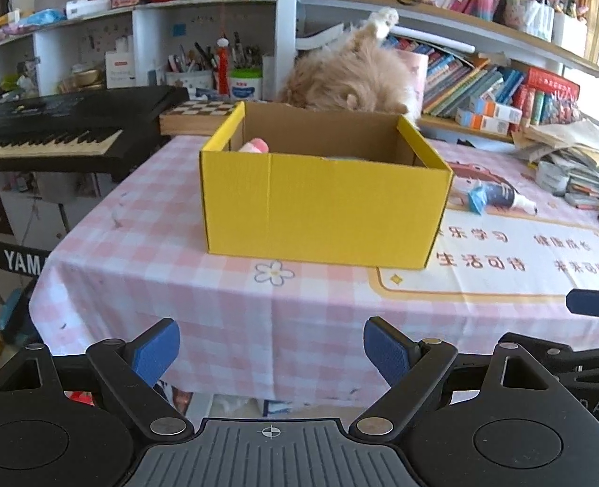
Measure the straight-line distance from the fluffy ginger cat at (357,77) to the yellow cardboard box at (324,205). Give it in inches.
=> About 12.5 in
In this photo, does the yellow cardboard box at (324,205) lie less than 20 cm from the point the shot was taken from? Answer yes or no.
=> No
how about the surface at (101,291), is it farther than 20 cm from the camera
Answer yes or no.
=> Yes
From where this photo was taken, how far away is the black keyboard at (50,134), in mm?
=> About 644 mm
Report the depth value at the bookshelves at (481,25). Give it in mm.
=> About 641 mm
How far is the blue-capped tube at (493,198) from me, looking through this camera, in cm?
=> About 51.2 cm
